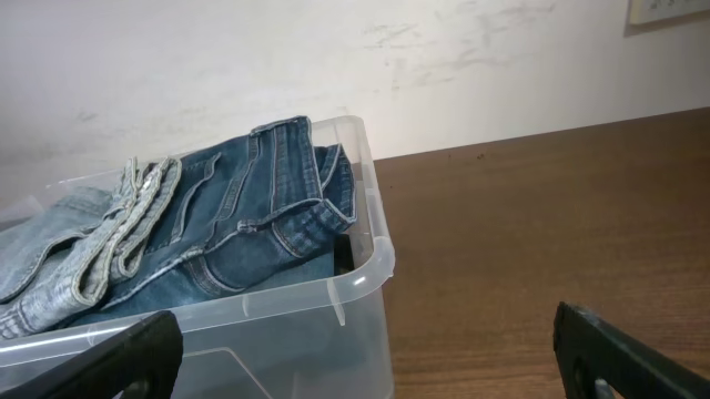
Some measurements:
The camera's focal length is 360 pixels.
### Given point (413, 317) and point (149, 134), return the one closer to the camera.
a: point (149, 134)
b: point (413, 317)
b

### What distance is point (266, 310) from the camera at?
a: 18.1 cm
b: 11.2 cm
a

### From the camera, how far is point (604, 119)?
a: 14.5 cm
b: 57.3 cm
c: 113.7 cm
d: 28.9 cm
b

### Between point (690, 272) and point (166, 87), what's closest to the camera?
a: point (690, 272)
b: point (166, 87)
a

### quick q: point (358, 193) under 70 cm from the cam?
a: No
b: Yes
b

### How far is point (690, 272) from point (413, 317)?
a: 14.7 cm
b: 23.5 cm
b

